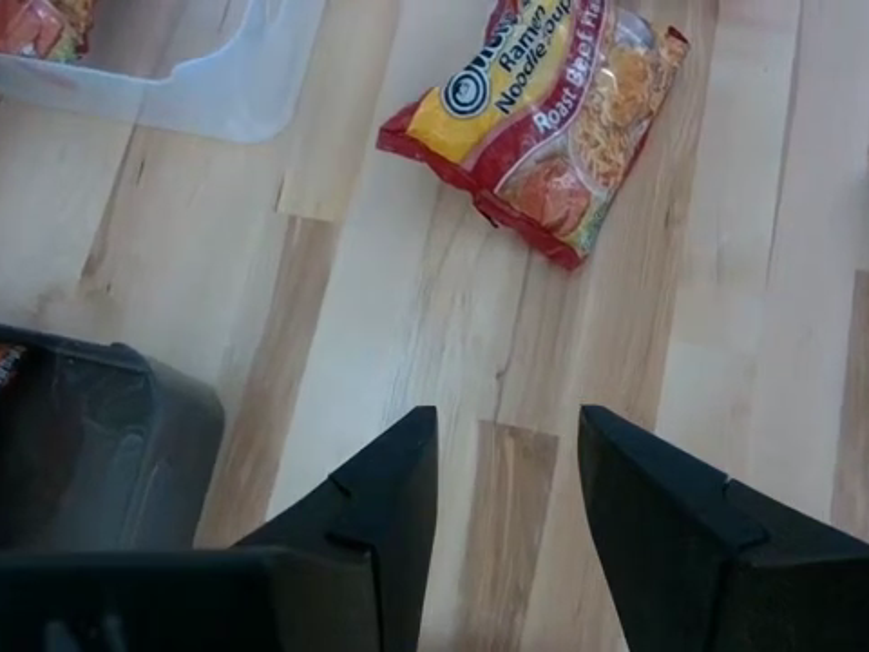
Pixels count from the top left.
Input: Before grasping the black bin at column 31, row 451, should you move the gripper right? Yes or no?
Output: no
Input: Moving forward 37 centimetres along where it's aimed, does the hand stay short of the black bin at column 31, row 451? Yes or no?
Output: no
